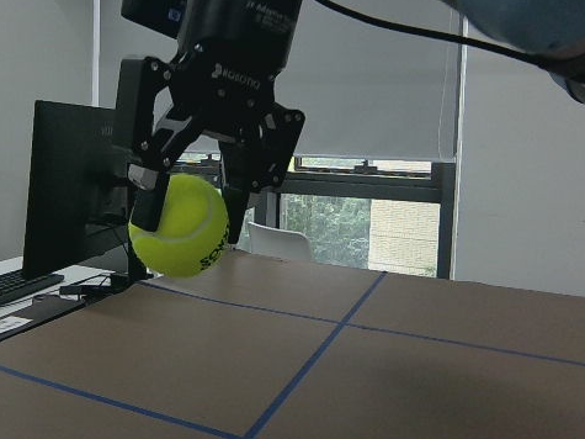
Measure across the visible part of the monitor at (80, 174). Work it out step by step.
Real size: about 30.7 cm
Endpoints: (74, 263), (86, 107)
Apparent size = sqrt((86 - 74)^2 + (263 - 107)^2) = 156 px
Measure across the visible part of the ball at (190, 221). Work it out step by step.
Real size: about 6.1 cm
Endpoints: (151, 267), (217, 191)
Apparent size = sqrt((217 - 151)^2 + (267 - 191)^2) = 101 px
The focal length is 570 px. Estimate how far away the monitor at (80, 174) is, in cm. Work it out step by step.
Depth = focal length * real size / apparent size = 570 * 30.7 / 156 = 112.2 cm
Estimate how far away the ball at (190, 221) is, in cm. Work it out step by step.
Depth = focal length * real size / apparent size = 570 * 6.1 / 101 = 34.4 cm
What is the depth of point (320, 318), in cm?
93.1
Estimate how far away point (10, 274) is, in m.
1.453
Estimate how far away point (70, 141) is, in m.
1.073
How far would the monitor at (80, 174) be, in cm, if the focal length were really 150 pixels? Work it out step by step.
Depth = focal length * real size / apparent size = 150 * 30.7 / 156 = 29.5 cm
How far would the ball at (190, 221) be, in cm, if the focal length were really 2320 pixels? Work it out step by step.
Depth = focal length * real size / apparent size = 2320 * 6.1 / 101 = 140.1 cm
